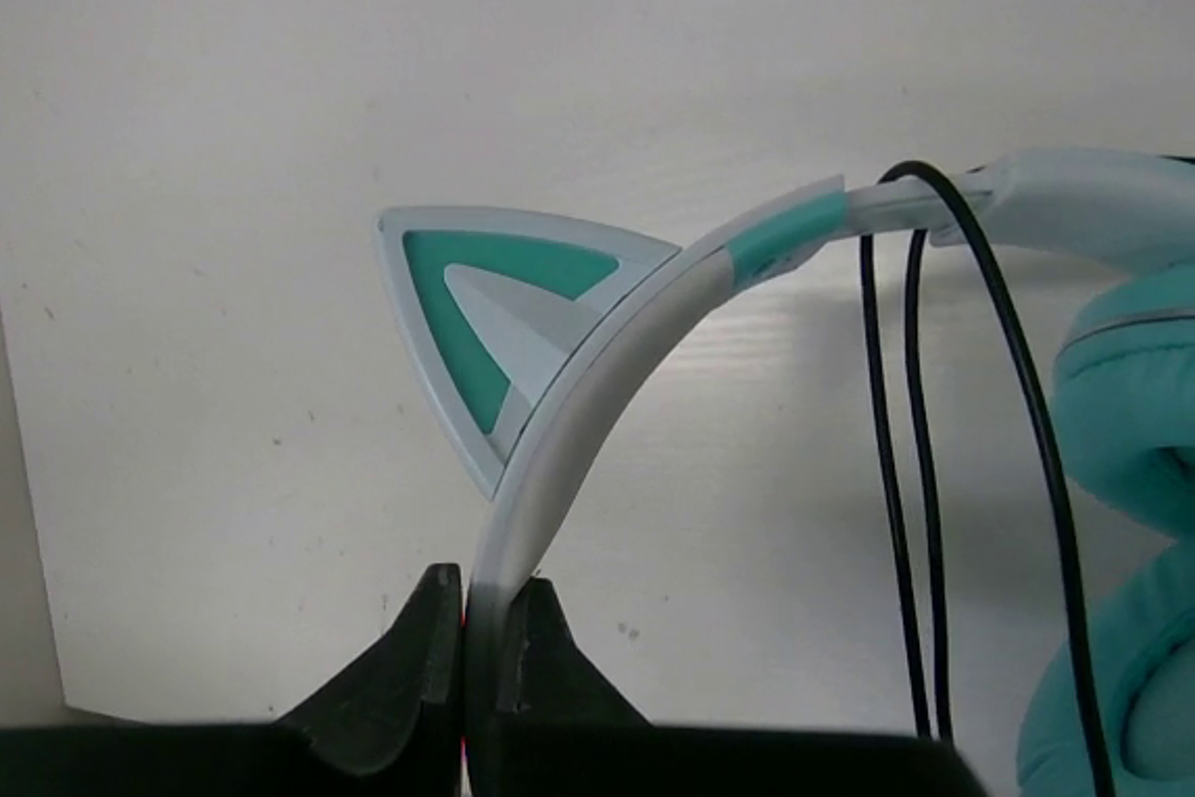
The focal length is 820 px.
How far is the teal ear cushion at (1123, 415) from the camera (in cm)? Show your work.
Actual span: about 4.3 cm
Edges: (1123, 286), (1123, 510)
Span in the image = 510 - 286 = 224 px
Distance = focal length * actual span / span in the image = 820 * 4.3 / 224 = 15.7 cm
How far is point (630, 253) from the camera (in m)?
0.14
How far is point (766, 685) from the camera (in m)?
0.29
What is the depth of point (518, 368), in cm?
13.2
